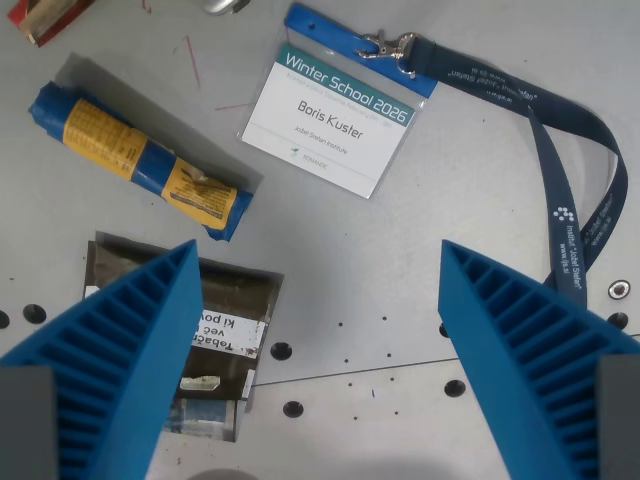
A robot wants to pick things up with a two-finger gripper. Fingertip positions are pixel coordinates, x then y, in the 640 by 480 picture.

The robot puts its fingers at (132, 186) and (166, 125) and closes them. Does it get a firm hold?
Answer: Yes

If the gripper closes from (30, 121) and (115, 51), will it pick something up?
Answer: No

